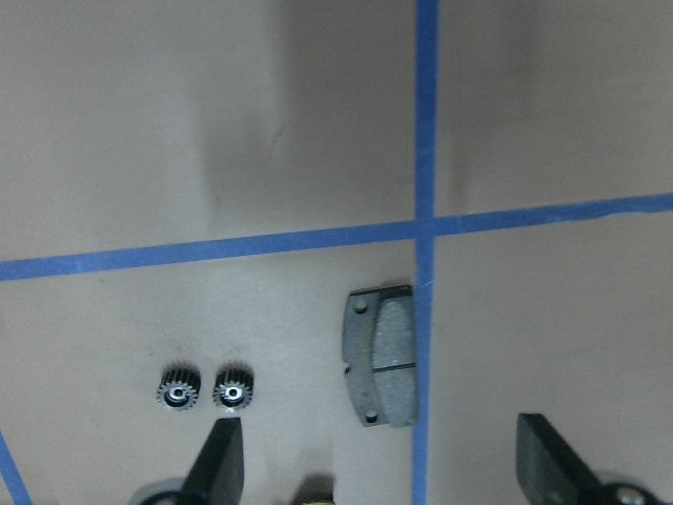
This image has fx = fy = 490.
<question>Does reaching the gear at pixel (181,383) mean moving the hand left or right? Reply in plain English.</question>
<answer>To reach the gear at pixel (181,383), the hand has to go left.</answer>
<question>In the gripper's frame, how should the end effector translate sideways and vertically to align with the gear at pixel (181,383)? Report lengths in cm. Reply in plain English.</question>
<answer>The sideways and vertical offset from the gripper's axis to the gear at pixel (181,383) is 9.7cm left and 2.2cm down.</answer>
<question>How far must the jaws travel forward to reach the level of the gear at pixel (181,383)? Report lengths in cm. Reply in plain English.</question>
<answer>For the fingertips to be even with the gear at pixel (181,383), the arm must advance 9.5cm.</answer>
